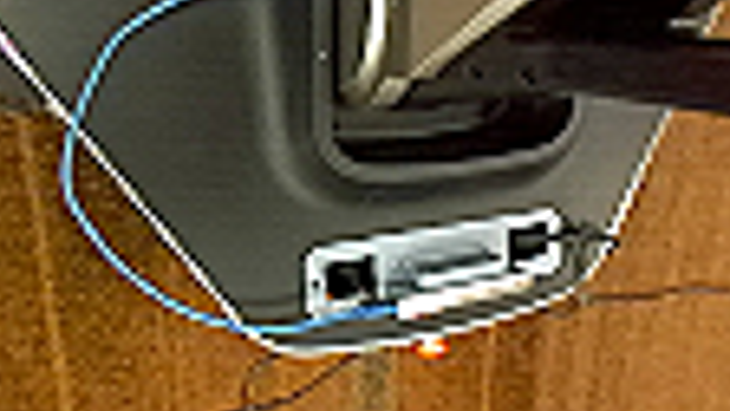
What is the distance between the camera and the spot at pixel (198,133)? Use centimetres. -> Its depth is about 35.9 centimetres.
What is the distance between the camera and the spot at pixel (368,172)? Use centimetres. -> Its depth is about 38.5 centimetres.
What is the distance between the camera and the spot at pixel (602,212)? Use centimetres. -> Its depth is about 52.3 centimetres.
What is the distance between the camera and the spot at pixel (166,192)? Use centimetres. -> Its depth is about 35.9 centimetres.
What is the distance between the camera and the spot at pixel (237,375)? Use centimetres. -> Its depth is about 80.2 centimetres.
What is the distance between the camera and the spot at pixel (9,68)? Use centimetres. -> Its depth is about 37.0 centimetres.
